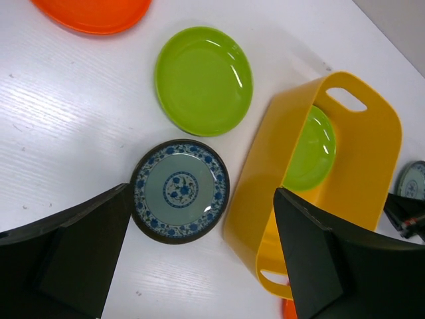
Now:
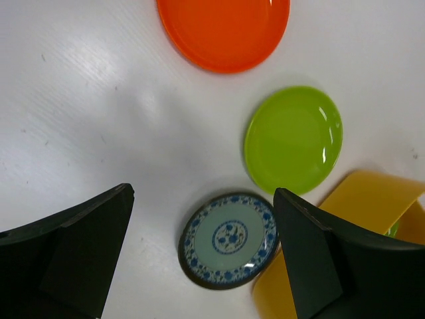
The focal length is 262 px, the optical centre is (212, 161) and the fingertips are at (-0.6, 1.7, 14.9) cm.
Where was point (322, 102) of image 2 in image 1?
[211, 35]
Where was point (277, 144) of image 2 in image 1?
[192, 87]
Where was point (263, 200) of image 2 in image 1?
[198, 143]
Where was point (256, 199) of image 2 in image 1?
[191, 145]
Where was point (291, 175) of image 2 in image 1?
[218, 111]
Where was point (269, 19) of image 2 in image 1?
out of view
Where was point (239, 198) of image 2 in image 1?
[173, 148]
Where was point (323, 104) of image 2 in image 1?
[213, 36]
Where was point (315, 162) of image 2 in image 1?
[234, 89]
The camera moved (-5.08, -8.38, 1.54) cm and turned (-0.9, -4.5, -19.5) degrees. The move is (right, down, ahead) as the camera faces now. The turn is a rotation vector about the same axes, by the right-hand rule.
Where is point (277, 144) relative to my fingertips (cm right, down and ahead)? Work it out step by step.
In image 1: (192, 87)
Lens distortion: small
With the camera's turn undone = (192, 87) rotated by (0.9, 4.5, 19.5) degrees = (239, 84)
Parallax in y = 84 - 144 = -60 px
Pixels from centre = 84 - 161 = -77 px
Depth = (focal length * move down - pixels from centre * move ahead) / parallax = (262 * (-8.38) - (-77) * 1.54) / (-60) = (-2195.56 - (-118.58)) / (-60) = -2076.98 / (-60) = 34.6 cm
Right of the camera = (x - centre x) * depth / focal length = (277 - 212) * 34.6 / 262 = 8.6 cm
Down from the camera = (y - centre y) * depth / focal length = (144 - 161) * 34.6 / 262 = -2.2 cm
From the fingertips = (right, down, depth) - fingertips = (8.6, -2.2, 34.6) - (-0.6, 1.7, 14.9) = (9.2, -3.9, 19.7) cm
Between the fingers? no
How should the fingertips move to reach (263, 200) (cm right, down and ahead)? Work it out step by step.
In image 1: (198, 143)
Lens distortion: small
With the camera's turn undone = (198, 143) rotated by (0.9, 4.5, 19.5) degrees = (226, 139)
Parallax in y = 139 - 200 = -61 px
Pixels from centre = 139 - 161 = -22 px
Depth = (focal length * move down - pixels from centre * move ahead) / parallax = (262 * (-8.38) - (-22) * 1.54) / (-61) = (-2195.56 - (-33.88)) / (-61) = -2161.68 / (-61) = 35.4 cm
Right of the camera = (x - centre x) * depth / focal length = (263 - 212) * 35.4 / 262 = 6.9 cm
Down from the camera = (y - centre y) * depth / focal length = (200 - 161) * 35.4 / 262 = 5.3 cm
From the fingertips = (right, down, depth) - fingertips = (6.9, 5.3, 35.4) - (-0.6, 1.7, 14.9) = (7.5, 3.6, 20.5) cm
Between the fingers? no
